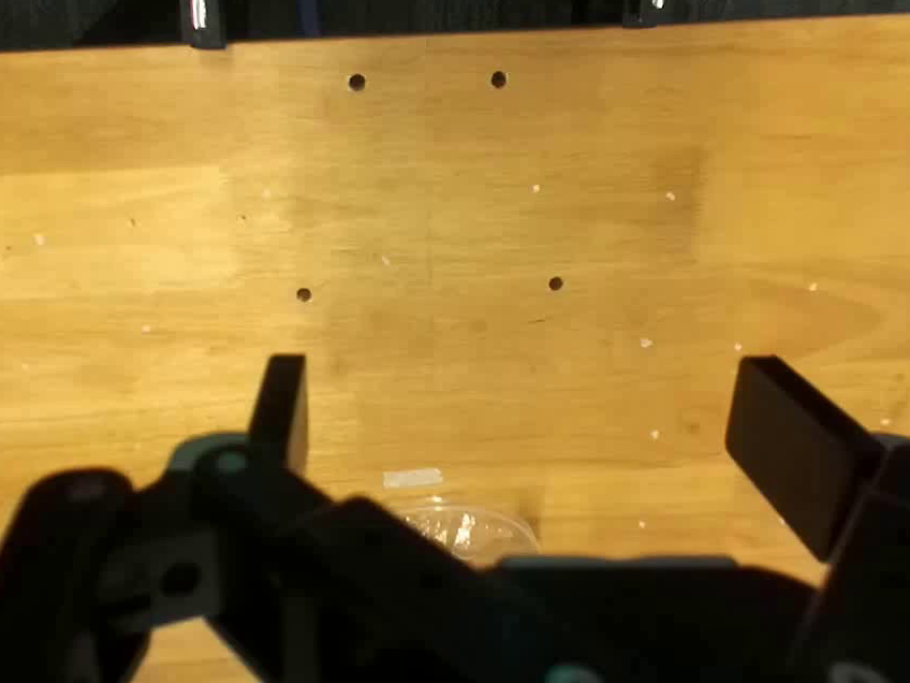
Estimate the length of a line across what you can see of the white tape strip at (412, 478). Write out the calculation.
True size ≈ 4.3 cm
Edges: (382, 482), (443, 476)
Size in pixels = √((443 − 382)² + (482 − 476)²) = 61 px
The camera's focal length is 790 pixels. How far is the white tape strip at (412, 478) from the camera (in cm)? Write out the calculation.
Distance from the camera = focal length × true size ÷ size in pixels = 790 × 4.3 ÷ 61 = 55.7 cm
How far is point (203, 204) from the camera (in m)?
0.48
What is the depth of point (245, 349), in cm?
51.6
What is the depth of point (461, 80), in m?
0.46
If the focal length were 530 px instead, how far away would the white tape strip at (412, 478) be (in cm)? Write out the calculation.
Distance from the camera = focal length × true size ÷ size in pixels = 530 × 4.3 ÷ 61 = 37.4 cm
